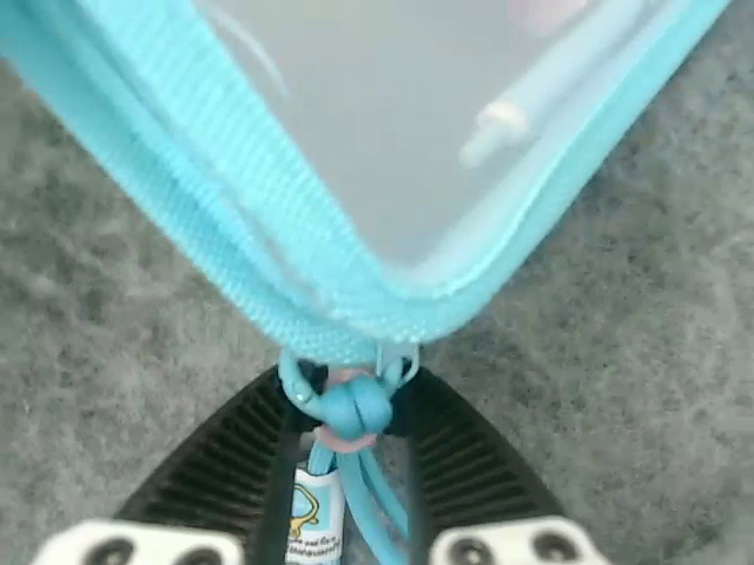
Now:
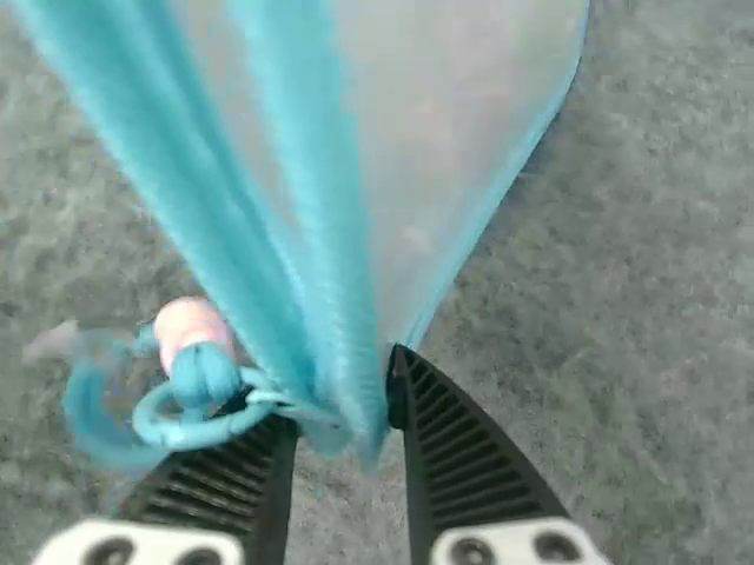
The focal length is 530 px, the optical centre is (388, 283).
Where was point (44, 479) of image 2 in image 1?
[23, 267]
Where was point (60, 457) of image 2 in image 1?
[48, 241]
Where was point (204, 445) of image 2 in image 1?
moved
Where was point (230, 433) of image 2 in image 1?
moved
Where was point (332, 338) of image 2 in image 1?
moved
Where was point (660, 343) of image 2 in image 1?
out of view
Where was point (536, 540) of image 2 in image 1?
on the gripper
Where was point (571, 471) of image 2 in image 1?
[687, 372]
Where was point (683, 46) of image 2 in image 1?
out of view
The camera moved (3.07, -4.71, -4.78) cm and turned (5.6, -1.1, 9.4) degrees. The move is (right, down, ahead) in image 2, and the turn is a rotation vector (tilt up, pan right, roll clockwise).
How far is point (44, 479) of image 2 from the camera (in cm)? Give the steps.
In image 1: (23, 267)
Lens distortion: small
With the camera's turn undone = (23, 267) rotated by (-5.6, 1.1, -9.4) degrees = (42, 377)
Parallax in y = 377 - 479 = -102 px
Pixels from centre = 377 - 283 = 94 px
Depth = (focal length * move down - pixels from centre * move ahead) / parallax = (530 * (-4.71) - 94 * (-4.78)) / (-102) = (-2496.3 - (-449.32)) / (-102) = -2046.98 / (-102) = 20.1 cm
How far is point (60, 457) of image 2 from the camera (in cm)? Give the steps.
In image 1: (48, 241)
Lens distortion: small
With the camera's turn undone = (48, 241) rotated by (-5.6, 1.1, -9.4) degrees = (63, 348)
Parallax in y = 348 - 457 = -109 px
Pixels from centre = 348 - 283 = 65 px
Depth = (focal length * move down - pixels from centre * move ahead) / parallax = (530 * (-4.71) - 65 * (-4.78)) / (-109) = (-2496.3 - (-310.7)) / (-109) = -2185.6 / (-109) = 20.1 cm
